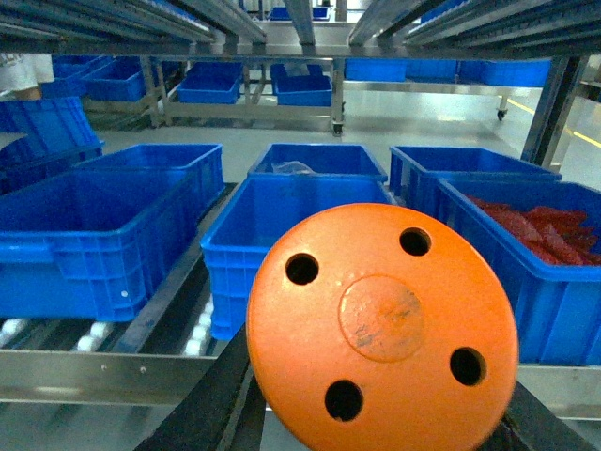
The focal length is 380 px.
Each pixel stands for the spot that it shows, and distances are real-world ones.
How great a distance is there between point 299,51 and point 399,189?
545 mm

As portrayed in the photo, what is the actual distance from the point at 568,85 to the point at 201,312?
114.5 centimetres

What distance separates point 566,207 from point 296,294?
3.539 feet

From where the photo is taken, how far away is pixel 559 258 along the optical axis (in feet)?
2.416

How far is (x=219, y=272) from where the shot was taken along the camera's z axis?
21.94 inches

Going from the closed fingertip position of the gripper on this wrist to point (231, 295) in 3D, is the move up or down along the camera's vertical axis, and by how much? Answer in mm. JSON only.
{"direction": "down", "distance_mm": 71}

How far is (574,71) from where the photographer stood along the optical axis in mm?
1034

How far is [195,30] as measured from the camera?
1.020 m

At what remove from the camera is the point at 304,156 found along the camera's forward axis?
136.2cm

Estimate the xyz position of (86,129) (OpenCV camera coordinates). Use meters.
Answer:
(-0.767, -0.364, 1.312)

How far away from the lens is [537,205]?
3.121 ft

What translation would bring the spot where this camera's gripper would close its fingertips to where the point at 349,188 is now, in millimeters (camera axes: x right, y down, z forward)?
(97, -134, 831)

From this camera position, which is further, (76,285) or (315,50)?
(315,50)

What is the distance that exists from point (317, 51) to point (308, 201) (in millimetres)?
539

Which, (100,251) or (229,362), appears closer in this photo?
(229,362)

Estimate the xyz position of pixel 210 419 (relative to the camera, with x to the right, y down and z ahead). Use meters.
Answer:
(-0.019, 0.037, 0.074)

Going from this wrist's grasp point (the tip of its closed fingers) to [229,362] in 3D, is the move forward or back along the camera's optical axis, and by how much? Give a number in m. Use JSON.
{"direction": "back", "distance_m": 0.021}

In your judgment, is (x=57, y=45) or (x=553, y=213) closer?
(x=553, y=213)

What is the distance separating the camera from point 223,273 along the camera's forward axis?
558 mm

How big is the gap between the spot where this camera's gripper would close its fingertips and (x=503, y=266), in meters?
0.589

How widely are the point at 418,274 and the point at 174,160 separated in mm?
1447

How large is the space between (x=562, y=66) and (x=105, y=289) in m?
1.259

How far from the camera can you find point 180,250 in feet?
2.851

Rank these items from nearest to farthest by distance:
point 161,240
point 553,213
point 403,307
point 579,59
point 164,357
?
point 403,307 → point 164,357 → point 161,240 → point 553,213 → point 579,59

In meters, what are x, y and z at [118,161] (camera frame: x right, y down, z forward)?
(-0.616, -0.237, 1.235)

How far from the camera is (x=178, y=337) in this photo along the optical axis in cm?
62.6

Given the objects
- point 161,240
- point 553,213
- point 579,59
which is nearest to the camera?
point 161,240
